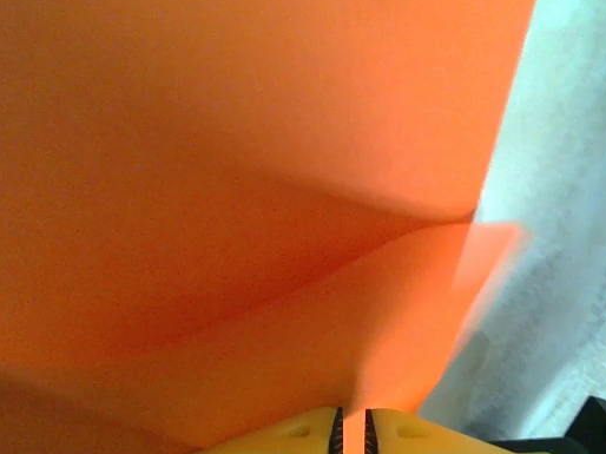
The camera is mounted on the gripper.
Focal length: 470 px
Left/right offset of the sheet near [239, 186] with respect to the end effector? It's 1.5 centimeters left.
